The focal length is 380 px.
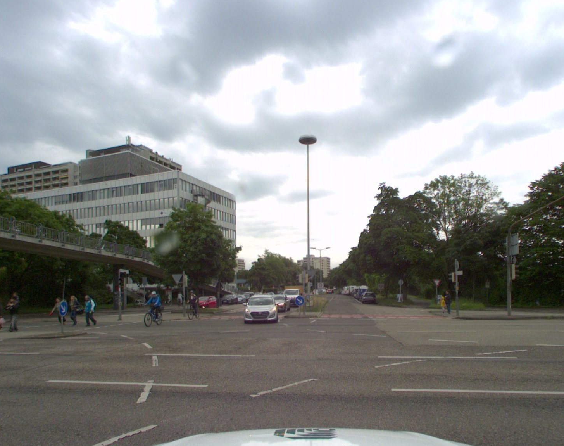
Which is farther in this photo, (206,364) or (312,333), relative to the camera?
(312,333)

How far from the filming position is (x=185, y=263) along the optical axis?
97.7 ft

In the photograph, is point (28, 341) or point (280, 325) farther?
point (280, 325)

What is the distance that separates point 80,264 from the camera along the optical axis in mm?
39719

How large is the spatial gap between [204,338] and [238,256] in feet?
74.9

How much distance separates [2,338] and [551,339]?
1792cm

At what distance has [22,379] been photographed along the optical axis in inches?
249

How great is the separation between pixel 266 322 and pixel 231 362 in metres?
12.1

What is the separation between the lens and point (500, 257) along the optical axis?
37.2 meters

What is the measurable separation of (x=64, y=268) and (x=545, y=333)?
4148 centimetres

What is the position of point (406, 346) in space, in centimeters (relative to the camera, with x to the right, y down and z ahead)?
(319, 311, 913)

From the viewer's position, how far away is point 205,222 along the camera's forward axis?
103 ft

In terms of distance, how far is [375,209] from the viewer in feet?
150

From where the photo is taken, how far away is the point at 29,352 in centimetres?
965

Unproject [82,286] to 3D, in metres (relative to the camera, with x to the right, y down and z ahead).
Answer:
(-24.84, 7.89, 47.45)

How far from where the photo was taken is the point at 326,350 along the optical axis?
346 inches

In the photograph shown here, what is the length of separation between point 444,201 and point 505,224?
262 inches

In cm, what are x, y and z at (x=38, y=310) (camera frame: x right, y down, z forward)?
(-2576, 921, 4019)

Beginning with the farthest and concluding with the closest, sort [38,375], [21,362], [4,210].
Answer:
[4,210], [21,362], [38,375]

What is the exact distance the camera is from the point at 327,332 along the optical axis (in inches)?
511

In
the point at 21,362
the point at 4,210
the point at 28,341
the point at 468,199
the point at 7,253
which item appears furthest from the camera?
the point at 468,199

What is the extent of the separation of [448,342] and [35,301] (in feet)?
150

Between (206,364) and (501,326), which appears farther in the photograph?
(501,326)
